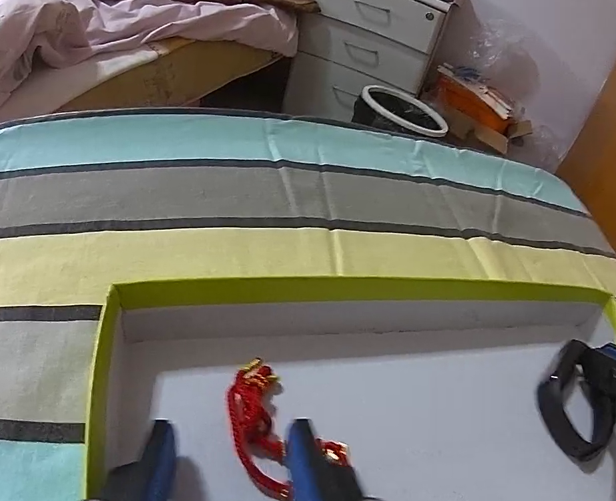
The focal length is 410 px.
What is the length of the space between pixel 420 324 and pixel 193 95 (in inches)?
33.96

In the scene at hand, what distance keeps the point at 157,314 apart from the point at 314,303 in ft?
0.189

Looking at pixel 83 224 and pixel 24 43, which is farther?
pixel 24 43

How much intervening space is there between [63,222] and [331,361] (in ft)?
0.472

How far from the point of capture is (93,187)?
7.79 inches

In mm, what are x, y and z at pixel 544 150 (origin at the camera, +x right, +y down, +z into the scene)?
(963, -437, 1431)

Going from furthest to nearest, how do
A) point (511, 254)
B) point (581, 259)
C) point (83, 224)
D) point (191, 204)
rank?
1. point (581, 259)
2. point (511, 254)
3. point (191, 204)
4. point (83, 224)

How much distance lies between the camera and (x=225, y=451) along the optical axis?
0.403ft

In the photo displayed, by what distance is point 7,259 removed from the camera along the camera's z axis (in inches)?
6.02

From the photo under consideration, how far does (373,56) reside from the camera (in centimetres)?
110.1

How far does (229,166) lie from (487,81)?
146.7 centimetres

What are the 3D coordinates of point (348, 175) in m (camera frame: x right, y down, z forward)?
(0.026, -0.048, 0.258)

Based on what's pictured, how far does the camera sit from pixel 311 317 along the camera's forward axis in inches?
6.16

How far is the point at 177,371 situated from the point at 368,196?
159mm

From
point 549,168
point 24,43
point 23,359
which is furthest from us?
point 549,168

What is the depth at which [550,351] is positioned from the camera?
0.660 feet

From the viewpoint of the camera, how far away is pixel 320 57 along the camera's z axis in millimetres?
1156

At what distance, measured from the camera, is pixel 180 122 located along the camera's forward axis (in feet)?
0.835

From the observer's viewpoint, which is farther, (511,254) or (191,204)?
(511,254)

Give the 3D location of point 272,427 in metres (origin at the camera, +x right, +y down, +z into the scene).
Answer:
(-0.011, 0.061, 0.132)

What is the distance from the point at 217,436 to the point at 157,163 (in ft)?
0.525

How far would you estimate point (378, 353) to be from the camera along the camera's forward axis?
0.547 feet

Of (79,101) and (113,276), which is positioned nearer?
(113,276)
